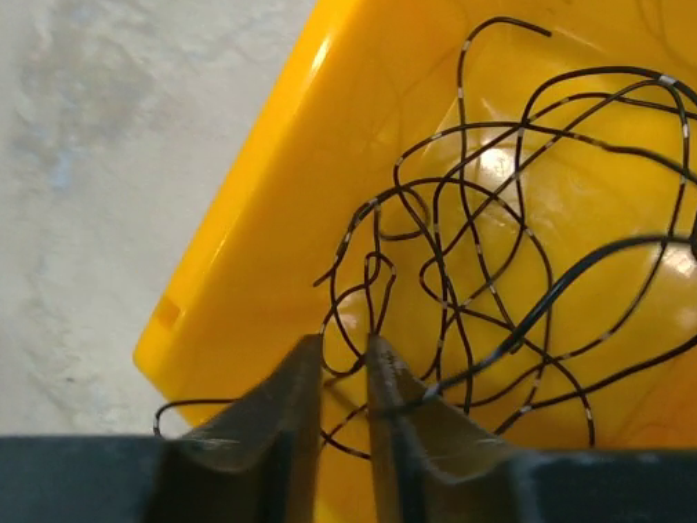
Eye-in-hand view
forward gap from fingertips along the tool axis to the yellow bin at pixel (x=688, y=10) ... 3.5 cm
the yellow bin side-to-side offset from the gripper axis ... 7.3 cm to the right
